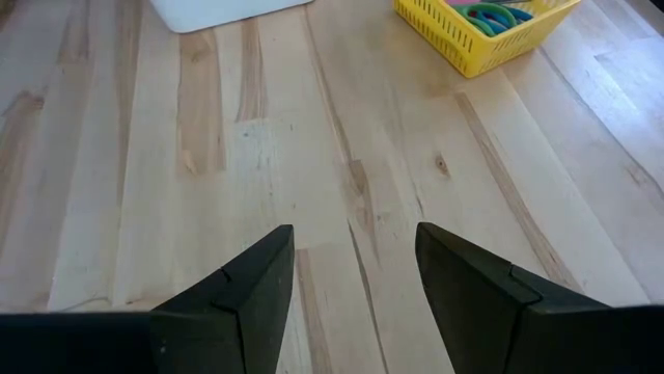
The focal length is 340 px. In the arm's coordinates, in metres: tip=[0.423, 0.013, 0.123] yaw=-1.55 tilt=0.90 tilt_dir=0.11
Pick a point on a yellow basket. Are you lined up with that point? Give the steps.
Yellow basket: pixel (475, 52)
Going straight down, the gripper lands at: (369, 313)
Error right in the image ≈ 0.104 m
Error up in the image ≈ 0.207 m
Image right, in the arm's axes = (cos(yaw), sin(yaw)) = (cos(-1.55), sin(-1.55)) = (0.021, -1.000)
Image up, in the arm's axes = (-sin(yaw), cos(yaw)) = (1.000, 0.021)
Move = error right * image right + error up * image up = 0.104 * (0.021, -1.000) + 0.207 * (1.000, 0.021) = (0.209, -0.100) m
Target = tip + move = (0.423, 0.013) + (0.209, -0.100) = (0.632, -0.087) m
Length of the move = sqrt(0.209^2 + (-0.100)^2) = 0.232 m
Lined up (within 0.02 m)? 0.232 >= 0.02, so no
